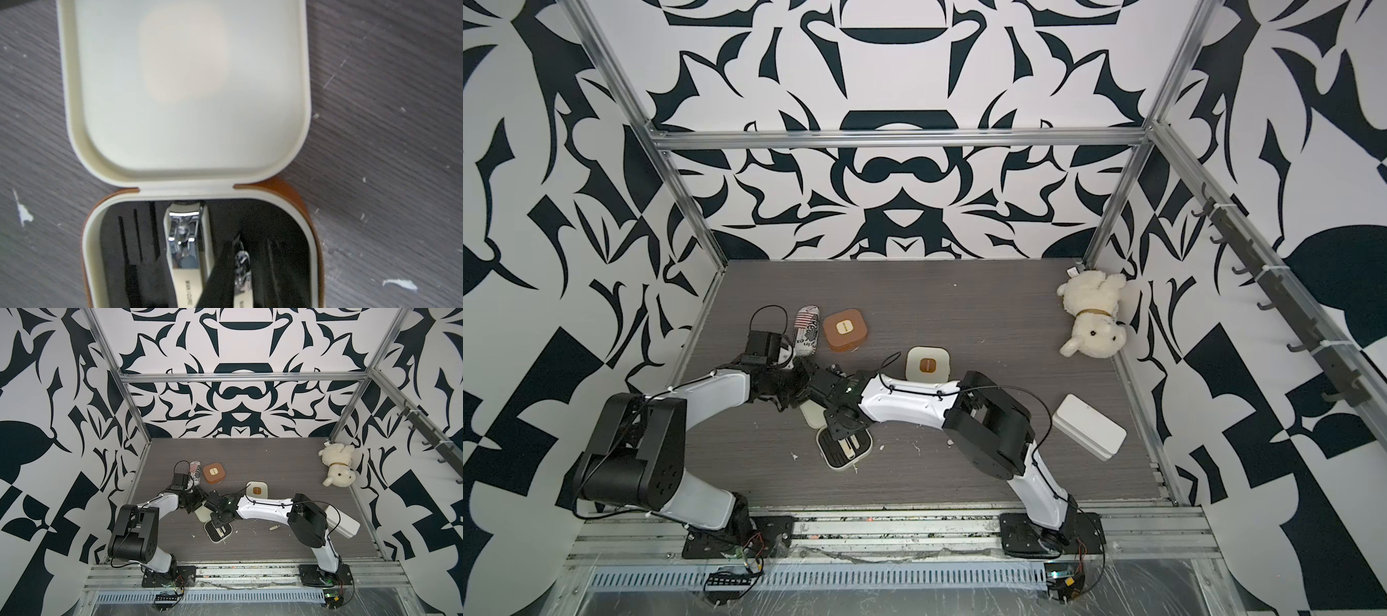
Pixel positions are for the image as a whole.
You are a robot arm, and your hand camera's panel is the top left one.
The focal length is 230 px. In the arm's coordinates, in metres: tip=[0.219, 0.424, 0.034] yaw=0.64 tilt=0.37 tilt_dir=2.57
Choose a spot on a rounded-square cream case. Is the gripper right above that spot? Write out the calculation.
Rounded-square cream case: pixel (92, 250)
Spot straight below the gripper: (259, 250)
Gap right in the image ~ -0.073 m
Gap up in the image ~ -0.003 m
Image right, in the arm's axes = (cos(yaw), sin(yaw)) = (cos(0.64), sin(0.64)) = (0.802, 0.597)
Image up, in the arm's axes = (-sin(yaw), cos(yaw)) = (-0.597, 0.802)
Move = gap right * image right + gap up * image up = -0.073 * (0.802, 0.597) + (-0.003) * (-0.597, 0.802) = (-0.057, -0.046) m
New position = tip + move = (0.219, 0.424) + (-0.057, -0.046) = (0.162, 0.378) m
Distance to move = sqrt((-0.057)**2 + (-0.046)**2) = 0.073 m
Lined up (within 0.02 m)? 0.073 >= 0.02, so no
